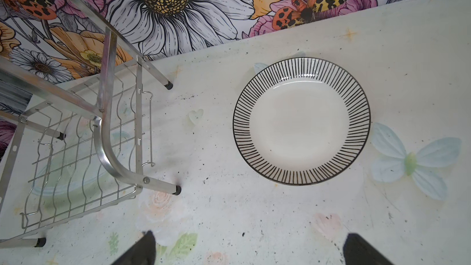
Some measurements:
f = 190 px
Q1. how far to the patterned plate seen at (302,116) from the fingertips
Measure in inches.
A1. 10.5 inches, roughly.

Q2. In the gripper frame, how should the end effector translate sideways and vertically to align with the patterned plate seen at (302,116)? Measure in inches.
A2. Move the gripper 3.7 inches to the right and 1.4 inches down.

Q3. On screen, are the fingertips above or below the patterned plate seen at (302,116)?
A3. In the picture, the fingertips are below the patterned plate seen at (302,116).

